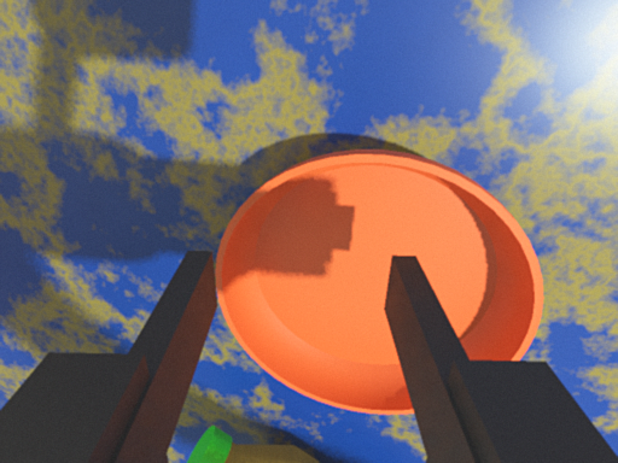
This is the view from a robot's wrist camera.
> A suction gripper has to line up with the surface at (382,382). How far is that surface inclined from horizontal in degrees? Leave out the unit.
64
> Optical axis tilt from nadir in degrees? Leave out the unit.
31
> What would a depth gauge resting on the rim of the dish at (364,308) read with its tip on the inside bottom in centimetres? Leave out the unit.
2.1
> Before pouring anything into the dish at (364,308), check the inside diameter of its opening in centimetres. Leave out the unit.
12.2
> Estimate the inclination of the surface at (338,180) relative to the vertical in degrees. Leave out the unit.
90
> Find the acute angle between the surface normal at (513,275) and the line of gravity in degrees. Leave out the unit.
61
